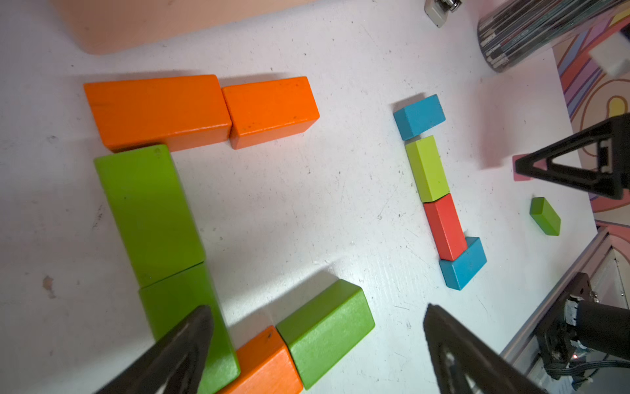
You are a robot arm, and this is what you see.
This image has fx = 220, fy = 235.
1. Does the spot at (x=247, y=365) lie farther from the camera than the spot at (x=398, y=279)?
no
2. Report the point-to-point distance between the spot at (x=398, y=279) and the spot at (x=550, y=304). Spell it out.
thirty-one centimetres
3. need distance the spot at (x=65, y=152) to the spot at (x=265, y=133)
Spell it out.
ten centimetres
